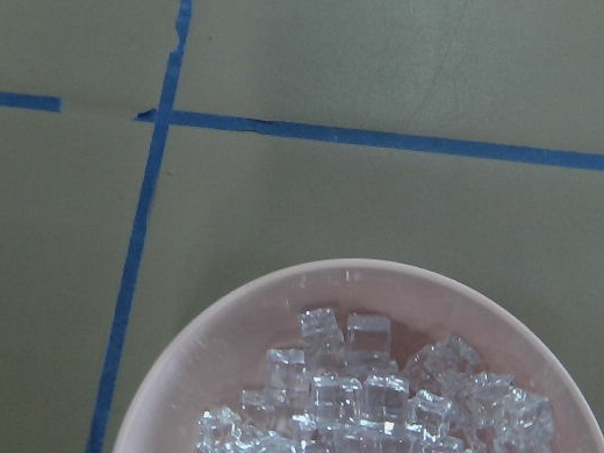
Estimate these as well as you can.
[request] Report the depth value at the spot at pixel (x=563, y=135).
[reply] 33.0 cm
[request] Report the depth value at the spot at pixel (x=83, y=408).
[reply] 32.7 cm
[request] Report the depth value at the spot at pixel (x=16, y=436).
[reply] 32.7 cm
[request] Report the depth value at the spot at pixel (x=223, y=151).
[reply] 34.9 cm
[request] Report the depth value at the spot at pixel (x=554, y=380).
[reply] 21.3 cm
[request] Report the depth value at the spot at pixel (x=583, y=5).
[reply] 34.5 cm
